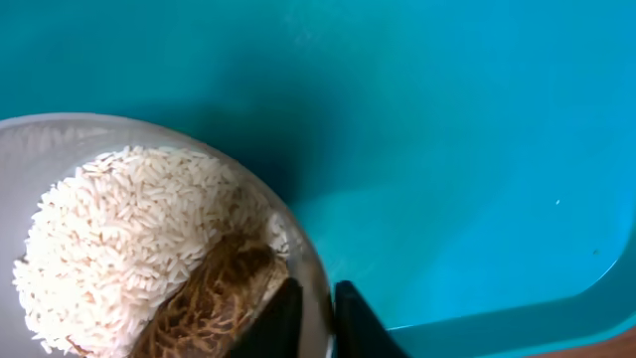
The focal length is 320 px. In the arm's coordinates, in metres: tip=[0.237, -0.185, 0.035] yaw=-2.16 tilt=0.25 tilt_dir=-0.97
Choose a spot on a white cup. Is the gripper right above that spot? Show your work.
White cup: pixel (50, 149)
Where the gripper would land: (307, 239)
Gap right in the picture ≈ -0.083 m
Gap up in the picture ≈ 0.041 m
Picture right, in the arm's axes = (cos(yaw), sin(yaw)) = (cos(-2.16), sin(-2.16)) = (-0.556, -0.831)
Picture up, in the arm's axes = (-sin(yaw), cos(yaw)) = (0.831, -0.556)
Move = gap right × picture right + gap up × picture up = -0.083 × (-0.556, -0.831) + 0.041 × (0.831, -0.556) = (0.080, 0.046) m
New position = tip + move = (0.237, -0.185) + (0.080, 0.046) = (0.317, -0.139) m
Distance to move = √(0.080² + 0.046²) = 0.092 m
Lined up (within 0.02 m)? 0.092 ≥ 0.02, so no
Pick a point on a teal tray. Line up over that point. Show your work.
Teal tray: pixel (448, 149)
Where the gripper would land: (307, 239)
Gap right in the picture ≈ 0.058 m
Gap up in the picture ≈ 0.038 m
Picture right, in the arm's axes = (cos(yaw), sin(yaw)) = (cos(-2.16), sin(-2.16)) = (-0.556, -0.831)
Picture up, in the arm's axes = (-sin(yaw), cos(yaw)) = (0.831, -0.556)
Move = gap right × picture right + gap up × picture up = 0.058 × (-0.556, -0.831) + 0.038 × (0.831, -0.556) = (-0.001, -0.069) m
New position = tip + move = (0.237, -0.185) + (-0.001, -0.069) = (0.236, -0.254) m
Distance to move = √((-0.001)² + (-0.069)²) = 0.069 m
Lined up already (within 0.02 m)? 0.069 ≥ 0.02, so no
